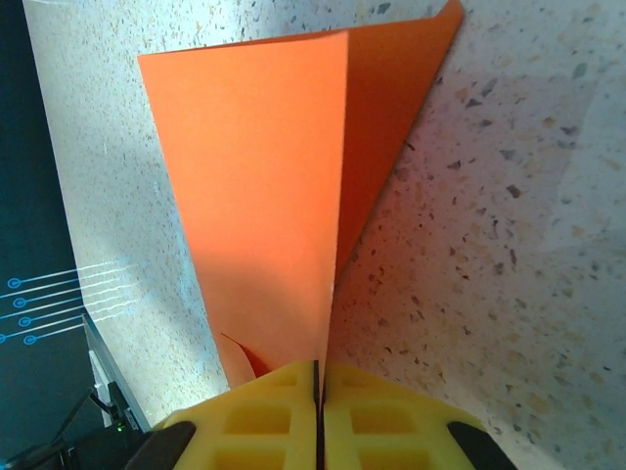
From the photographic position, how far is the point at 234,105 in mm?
93

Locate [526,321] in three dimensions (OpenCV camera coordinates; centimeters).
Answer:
(4.4, 1.7, 7.9)

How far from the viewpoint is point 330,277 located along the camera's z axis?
3.73 inches

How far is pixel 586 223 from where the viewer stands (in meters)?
0.067

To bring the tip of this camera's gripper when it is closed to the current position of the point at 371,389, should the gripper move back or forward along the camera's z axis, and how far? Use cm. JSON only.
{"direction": "back", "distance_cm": 1.9}

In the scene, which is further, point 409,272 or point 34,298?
point 34,298

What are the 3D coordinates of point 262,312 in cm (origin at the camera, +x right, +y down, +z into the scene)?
(-1.7, 2.4, 12.4)

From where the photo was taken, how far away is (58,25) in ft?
1.229

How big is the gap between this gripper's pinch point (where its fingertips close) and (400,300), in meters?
0.031

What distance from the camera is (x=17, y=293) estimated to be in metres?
0.646

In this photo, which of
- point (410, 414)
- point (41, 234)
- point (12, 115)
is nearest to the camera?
point (410, 414)

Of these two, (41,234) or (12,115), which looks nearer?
(12,115)

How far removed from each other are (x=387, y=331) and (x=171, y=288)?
7.49 inches

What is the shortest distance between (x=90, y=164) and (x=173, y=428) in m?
0.401

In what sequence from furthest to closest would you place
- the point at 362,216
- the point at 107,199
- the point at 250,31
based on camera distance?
the point at 107,199 → the point at 250,31 → the point at 362,216

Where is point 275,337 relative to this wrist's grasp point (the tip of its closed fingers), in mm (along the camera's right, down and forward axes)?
(-14, -3, 32)

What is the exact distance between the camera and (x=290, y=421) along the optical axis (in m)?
0.063

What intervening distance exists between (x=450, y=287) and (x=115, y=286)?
0.407 m

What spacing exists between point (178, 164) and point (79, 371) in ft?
2.634

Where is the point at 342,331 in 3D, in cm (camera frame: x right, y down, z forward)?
(0.9, 3.0, 12.6)

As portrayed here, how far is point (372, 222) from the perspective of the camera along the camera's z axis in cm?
10.7

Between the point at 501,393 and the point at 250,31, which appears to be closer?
the point at 501,393

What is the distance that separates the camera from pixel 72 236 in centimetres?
59.7

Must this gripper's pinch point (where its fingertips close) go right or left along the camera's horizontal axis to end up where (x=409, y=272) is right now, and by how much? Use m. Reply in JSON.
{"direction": "right", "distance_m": 0.023}

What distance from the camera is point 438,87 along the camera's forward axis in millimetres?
83

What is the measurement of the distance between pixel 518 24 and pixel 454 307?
6.0 cm

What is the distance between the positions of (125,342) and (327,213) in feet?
1.394
